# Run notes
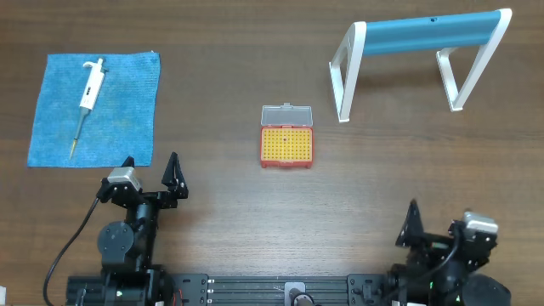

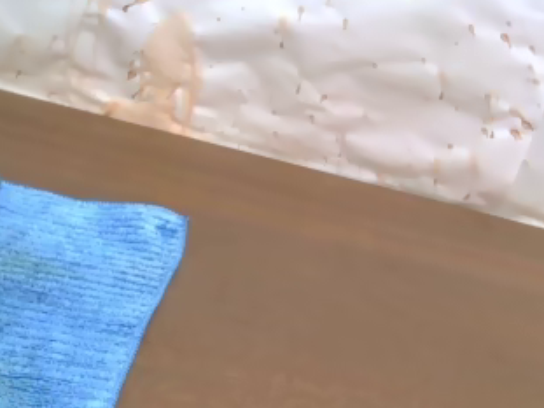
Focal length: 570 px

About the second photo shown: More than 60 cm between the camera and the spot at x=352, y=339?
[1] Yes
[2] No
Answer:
2
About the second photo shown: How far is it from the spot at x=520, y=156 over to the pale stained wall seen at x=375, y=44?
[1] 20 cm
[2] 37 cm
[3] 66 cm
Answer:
1
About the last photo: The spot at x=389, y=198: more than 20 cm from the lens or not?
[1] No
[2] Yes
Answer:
2
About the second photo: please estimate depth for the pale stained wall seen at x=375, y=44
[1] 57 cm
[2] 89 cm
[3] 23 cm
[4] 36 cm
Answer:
1
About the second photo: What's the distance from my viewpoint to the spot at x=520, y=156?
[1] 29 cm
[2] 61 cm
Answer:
2
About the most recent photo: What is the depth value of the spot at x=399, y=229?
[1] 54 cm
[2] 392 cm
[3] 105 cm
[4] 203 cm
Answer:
1
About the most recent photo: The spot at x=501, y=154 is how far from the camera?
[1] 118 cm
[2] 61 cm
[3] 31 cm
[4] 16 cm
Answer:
2
